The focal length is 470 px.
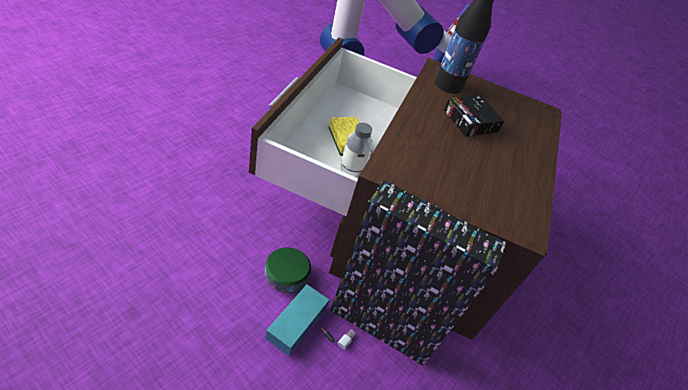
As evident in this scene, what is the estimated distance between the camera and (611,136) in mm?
1470

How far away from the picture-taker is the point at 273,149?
2.613 ft

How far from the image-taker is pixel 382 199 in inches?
25.70

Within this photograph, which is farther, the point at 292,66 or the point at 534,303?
the point at 292,66

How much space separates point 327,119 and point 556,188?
0.660 m

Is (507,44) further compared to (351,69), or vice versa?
(507,44)

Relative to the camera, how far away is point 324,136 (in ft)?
3.176

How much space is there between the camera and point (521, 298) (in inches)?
38.20

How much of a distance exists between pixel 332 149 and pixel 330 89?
0.682ft

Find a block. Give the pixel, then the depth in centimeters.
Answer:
[297, 319], 80.3 centimeters

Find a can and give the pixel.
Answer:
(287, 270)

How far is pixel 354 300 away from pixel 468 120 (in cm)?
37.6

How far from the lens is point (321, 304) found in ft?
2.731

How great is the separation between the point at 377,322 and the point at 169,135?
651 mm

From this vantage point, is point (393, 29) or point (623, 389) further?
point (393, 29)

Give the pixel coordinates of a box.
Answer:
(473, 115)

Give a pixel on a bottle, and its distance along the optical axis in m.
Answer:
(357, 150), 0.850 m

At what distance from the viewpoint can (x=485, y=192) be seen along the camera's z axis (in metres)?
0.755

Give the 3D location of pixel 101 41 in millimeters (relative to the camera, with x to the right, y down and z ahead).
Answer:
(-667, -422, 1285)

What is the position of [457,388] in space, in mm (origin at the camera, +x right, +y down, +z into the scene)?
(196, 335, 811)

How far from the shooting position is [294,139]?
3.093 ft
